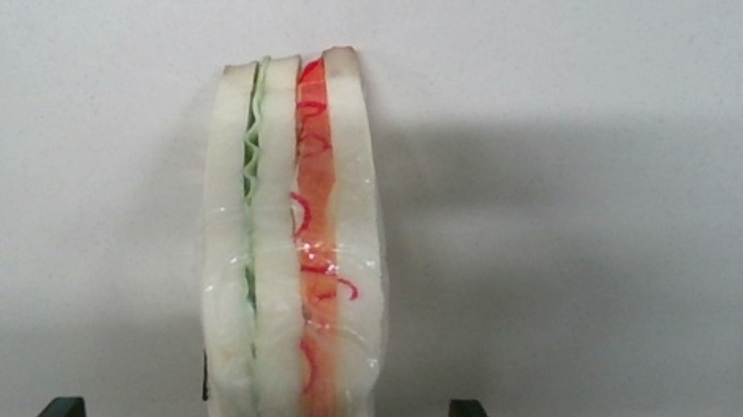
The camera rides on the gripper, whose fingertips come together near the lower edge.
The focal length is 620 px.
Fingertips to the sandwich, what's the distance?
About 2.6 centimeters
